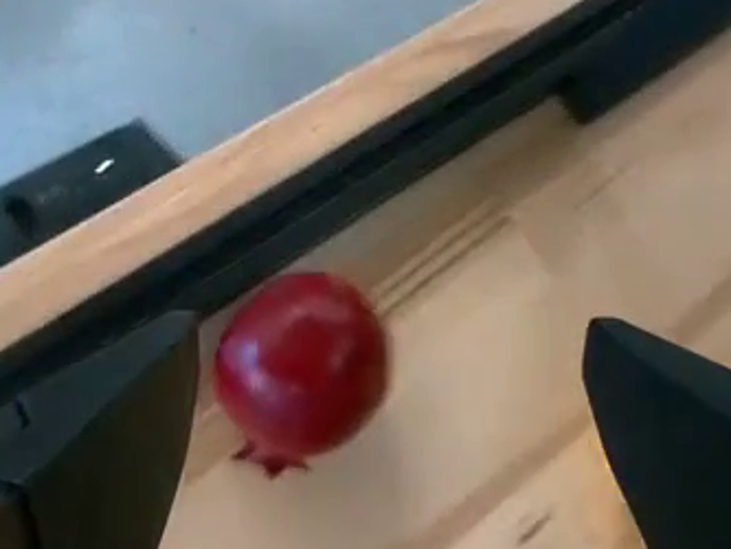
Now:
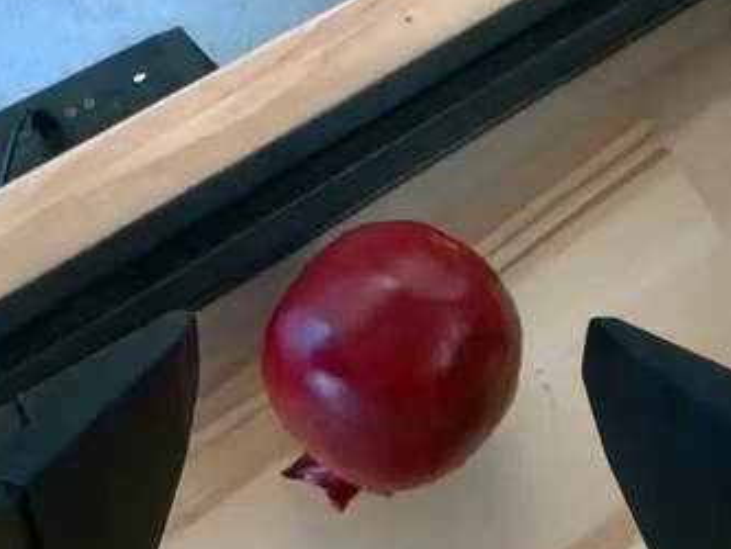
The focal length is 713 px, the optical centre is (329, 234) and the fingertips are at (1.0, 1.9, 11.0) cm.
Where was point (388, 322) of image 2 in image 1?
[301, 340]
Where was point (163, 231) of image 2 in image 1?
[133, 291]
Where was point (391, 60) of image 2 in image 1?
[306, 158]
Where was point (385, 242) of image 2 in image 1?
[299, 286]
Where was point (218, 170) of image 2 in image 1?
[177, 242]
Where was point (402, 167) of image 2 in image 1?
[312, 235]
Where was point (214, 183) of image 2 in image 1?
[174, 253]
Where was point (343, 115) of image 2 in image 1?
[270, 199]
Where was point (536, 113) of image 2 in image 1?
[411, 193]
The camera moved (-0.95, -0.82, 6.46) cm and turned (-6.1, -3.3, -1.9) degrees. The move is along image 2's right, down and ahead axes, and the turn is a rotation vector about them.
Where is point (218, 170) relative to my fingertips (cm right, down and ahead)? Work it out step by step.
Same point in image 1: (177, 242)
Lens distortion: small
Corrected for the turn = (177, 242) rotated by (6.1, 3.3, 1.9) degrees = (220, 162)
Shift in y = 162 - 170 = -8 px, too small to triangulate
Depth by eye ≈ 16.0 cm
Right of the camera = (x - centre x) * depth / focal length = (218 - 329) * 16.0 / 713 = -2.5 cm
Down from the camera = (y - centre y) * depth / focal length = (170 - 234) * 16.0 / 713 = -1.4 cm
From the fingertips = (right, down, depth) - fingertips = (-2.5, -1.4, 16.0) - (1.0, 1.9, 11.0) = (-3.5, -3.3, 5.0) cm
Would closing now pinch that exact spot? no
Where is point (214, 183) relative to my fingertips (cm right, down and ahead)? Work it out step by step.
Same point in image 1: (174, 253)
Lens distortion: small, but the shift is too small to rely on once the turn is undone
Depth by eye ≈ 14.4 cm
Right of the camera = (x - centre x) * depth / focal length = (214 - 329) * 14.4 / 713 = -2.3 cm
Down from the camera = (y - centre y) * depth / focal length = (183 - 234) * 14.4 / 713 = -1.0 cm
From the fingertips = (right, down, depth) - fingertips = (-2.3, -1.0, 14.4) - (1.0, 1.9, 11.0) = (-3.3, -2.9, 3.4) cm
Would closing now pinch that exact spot? no
